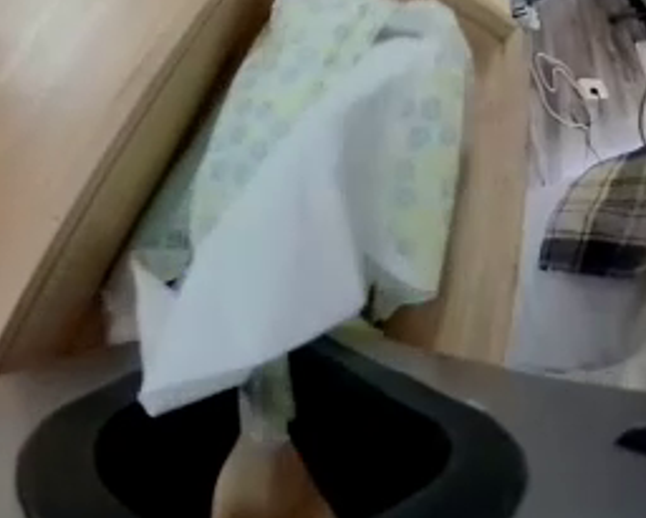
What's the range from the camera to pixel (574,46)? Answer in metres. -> Around 1.471 metres.
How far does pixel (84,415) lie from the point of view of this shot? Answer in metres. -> It's roughly 0.060 metres from the lens.
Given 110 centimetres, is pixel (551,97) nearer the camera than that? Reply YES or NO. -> NO
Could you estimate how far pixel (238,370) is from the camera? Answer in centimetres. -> The camera is 8.6 centimetres from pixel (238,370).
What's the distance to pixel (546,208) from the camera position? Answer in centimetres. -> Approximately 26.9 centimetres.
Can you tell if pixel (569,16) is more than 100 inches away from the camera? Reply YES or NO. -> NO
